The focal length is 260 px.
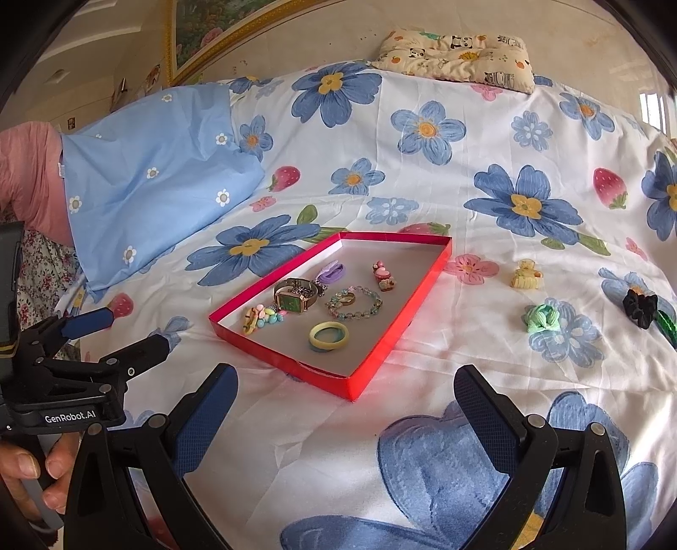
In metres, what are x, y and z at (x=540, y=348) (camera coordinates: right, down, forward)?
(0.193, 0.057, 0.197)

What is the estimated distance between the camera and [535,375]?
16.8 centimetres

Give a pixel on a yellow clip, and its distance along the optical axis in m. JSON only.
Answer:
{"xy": [526, 275], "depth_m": 0.265}

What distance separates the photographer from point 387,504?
0.352 ft

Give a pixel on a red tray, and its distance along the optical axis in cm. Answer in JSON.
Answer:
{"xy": [393, 334], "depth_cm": 21.8}

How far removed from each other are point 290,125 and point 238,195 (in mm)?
268

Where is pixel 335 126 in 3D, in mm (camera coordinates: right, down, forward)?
(-22, -443, 606)

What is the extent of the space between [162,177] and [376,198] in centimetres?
67.9

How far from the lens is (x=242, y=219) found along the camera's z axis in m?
0.64

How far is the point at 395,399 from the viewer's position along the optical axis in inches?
7.09

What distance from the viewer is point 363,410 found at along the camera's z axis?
17.4cm

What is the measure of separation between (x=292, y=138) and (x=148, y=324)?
0.64 meters

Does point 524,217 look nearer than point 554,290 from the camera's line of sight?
No

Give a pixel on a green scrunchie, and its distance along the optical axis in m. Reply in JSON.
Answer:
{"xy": [543, 317], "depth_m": 0.208}

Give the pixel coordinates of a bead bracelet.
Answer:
(354,304)

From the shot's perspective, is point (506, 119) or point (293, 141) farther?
point (293, 141)

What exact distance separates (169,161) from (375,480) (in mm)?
973

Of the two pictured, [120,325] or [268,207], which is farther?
[268,207]

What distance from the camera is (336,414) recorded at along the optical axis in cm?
17.2

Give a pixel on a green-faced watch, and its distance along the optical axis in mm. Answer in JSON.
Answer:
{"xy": [295, 301], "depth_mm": 304}

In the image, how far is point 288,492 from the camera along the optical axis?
4.69 inches

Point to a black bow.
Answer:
[639, 308]

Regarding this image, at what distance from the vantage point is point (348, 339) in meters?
0.24
